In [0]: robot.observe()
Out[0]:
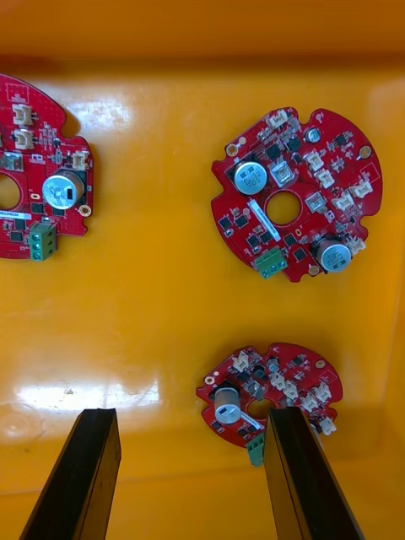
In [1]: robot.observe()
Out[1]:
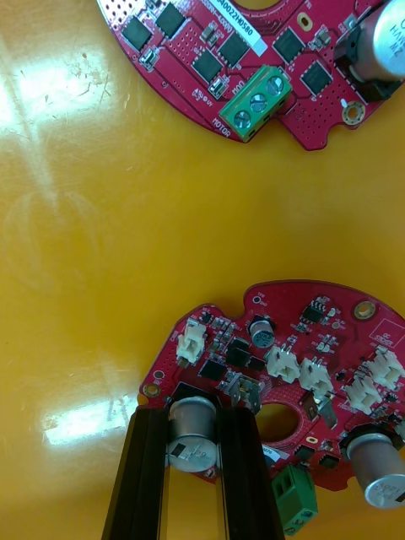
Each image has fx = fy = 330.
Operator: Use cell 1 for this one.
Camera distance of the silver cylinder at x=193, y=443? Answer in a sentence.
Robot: I'd say 93 millimetres.
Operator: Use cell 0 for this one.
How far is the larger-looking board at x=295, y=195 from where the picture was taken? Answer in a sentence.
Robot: I'd say 180 millimetres.
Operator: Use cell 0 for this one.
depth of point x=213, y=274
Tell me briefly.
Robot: Somewhere near 198 millimetres.
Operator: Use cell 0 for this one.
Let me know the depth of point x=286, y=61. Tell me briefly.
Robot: Close to 167 millimetres.
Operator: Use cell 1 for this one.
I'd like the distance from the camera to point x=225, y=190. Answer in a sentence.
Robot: That's 97 millimetres.
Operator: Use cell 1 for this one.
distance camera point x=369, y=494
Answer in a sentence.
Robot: The camera is 98 millimetres from point x=369, y=494.
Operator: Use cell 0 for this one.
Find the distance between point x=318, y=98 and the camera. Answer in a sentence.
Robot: The depth is 175 millimetres.
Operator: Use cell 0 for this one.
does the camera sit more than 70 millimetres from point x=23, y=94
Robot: yes
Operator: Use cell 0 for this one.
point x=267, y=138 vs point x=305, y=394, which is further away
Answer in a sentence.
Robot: That would be point x=305, y=394.
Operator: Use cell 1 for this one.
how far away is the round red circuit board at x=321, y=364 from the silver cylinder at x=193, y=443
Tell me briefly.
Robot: approx 44 millimetres
